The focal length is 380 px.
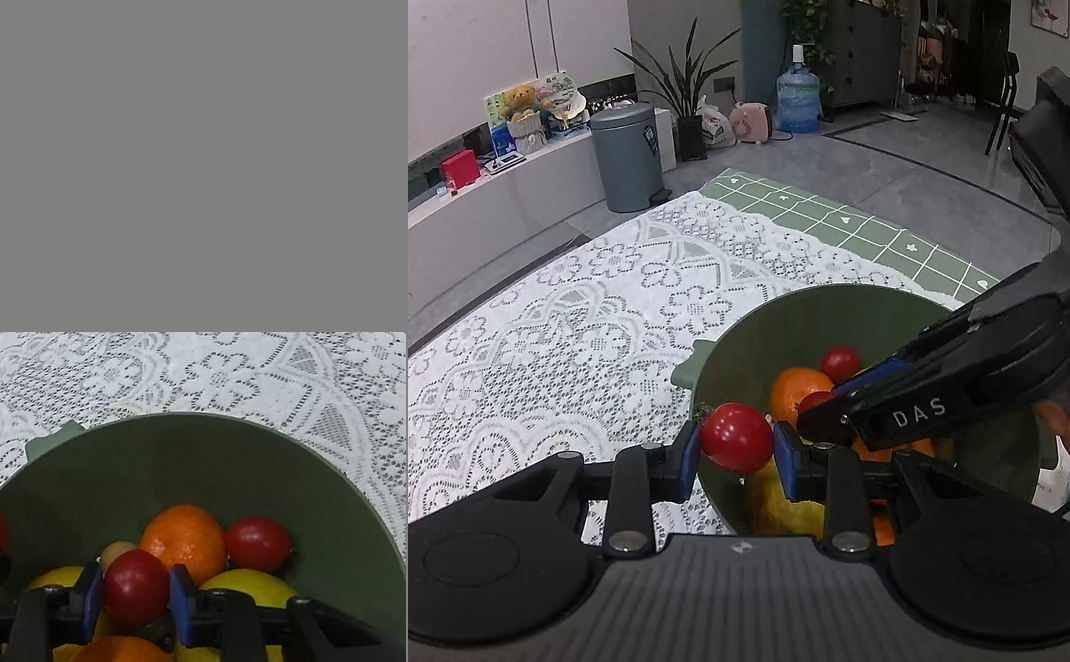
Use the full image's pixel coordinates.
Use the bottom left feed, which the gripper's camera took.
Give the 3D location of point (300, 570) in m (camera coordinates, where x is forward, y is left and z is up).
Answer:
(0.178, -0.047, -0.035)

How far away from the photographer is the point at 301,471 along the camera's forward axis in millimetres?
153

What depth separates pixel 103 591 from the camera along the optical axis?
0.439ft

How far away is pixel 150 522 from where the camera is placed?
0.207 metres

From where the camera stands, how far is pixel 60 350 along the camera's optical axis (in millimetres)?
357

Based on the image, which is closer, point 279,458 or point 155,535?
point 279,458

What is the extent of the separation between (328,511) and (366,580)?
1.26 inches

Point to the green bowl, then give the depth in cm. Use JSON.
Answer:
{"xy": [322, 466], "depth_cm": 14.4}

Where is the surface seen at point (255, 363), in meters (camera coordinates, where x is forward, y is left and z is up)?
(0.294, -0.045, 0.105)

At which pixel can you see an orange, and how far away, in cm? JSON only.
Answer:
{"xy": [184, 542], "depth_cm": 18.0}

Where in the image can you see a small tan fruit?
[118, 551]

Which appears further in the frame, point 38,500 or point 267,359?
point 267,359

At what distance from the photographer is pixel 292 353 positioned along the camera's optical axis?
292 millimetres

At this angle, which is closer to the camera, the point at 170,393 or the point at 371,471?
the point at 371,471

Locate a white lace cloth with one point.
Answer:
[194, 343]

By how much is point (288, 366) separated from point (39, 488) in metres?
0.209

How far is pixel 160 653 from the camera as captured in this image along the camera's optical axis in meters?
0.135

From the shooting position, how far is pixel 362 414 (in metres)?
0.251

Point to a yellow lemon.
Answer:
[250, 588]

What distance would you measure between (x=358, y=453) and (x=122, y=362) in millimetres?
216

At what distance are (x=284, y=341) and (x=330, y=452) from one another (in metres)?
0.118

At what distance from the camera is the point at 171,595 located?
135 mm
